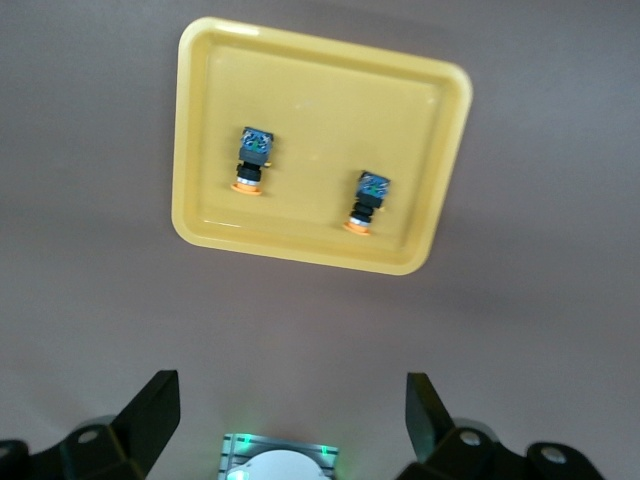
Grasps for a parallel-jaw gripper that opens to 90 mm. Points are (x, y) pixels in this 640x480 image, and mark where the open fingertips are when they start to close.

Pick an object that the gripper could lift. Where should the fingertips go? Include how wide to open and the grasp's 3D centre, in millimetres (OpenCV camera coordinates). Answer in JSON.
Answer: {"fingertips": [[345, 197], [384, 208]], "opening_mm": 53, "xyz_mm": [55, -50, 502]}

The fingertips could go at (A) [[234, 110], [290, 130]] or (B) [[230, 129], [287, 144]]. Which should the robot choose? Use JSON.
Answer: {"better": "B", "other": "slips"}

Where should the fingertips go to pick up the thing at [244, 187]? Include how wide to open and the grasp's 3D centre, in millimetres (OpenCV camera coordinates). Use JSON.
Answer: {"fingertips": [[232, 155], [278, 167]], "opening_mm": 57, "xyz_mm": [-83, -100, 481]}

